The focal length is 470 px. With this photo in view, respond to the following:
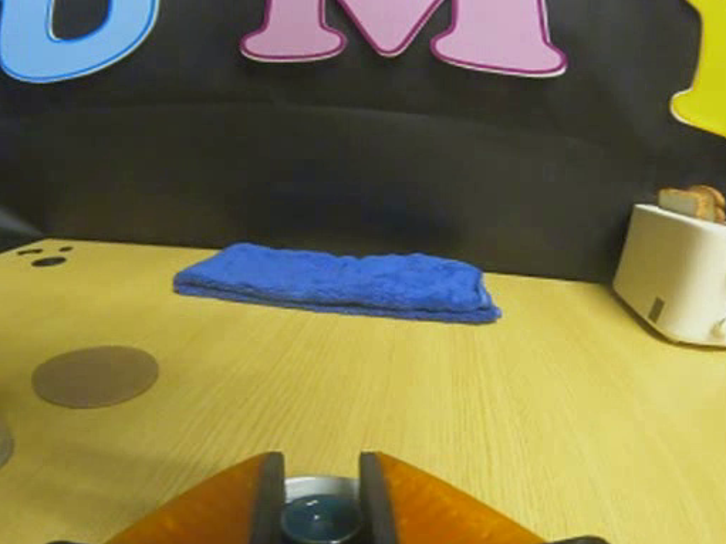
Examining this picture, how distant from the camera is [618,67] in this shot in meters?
0.46

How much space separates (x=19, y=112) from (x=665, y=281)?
99.4cm

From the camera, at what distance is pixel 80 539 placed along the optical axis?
0.479ft

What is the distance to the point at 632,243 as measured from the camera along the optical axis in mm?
585

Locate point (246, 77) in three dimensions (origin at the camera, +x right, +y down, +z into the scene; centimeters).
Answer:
(-14.4, -29.0, 52.7)

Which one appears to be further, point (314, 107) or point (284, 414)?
point (314, 107)

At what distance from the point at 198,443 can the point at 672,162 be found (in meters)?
0.67

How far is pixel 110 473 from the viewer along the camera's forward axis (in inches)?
7.90

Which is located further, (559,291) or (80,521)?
(559,291)

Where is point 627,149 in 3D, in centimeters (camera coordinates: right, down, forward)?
(36.2, -19.1, 52.3)

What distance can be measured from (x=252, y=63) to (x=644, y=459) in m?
0.62

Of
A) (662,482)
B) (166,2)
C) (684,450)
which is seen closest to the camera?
(662,482)

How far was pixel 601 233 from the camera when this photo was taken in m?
0.60

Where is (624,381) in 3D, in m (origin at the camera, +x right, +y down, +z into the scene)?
(0.237, 0.106, 0.348)

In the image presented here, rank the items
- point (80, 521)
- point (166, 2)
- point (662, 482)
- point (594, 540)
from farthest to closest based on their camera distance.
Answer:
point (166, 2)
point (662, 482)
point (80, 521)
point (594, 540)

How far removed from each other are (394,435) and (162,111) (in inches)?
22.02

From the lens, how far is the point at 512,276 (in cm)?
65.0

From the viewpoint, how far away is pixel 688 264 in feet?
1.38

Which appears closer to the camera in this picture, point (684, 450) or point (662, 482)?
point (662, 482)

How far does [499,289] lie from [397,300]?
0.18 m

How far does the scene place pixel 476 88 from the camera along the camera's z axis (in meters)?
0.51

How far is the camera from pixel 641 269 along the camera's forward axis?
54.4cm

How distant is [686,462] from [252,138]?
61.7cm
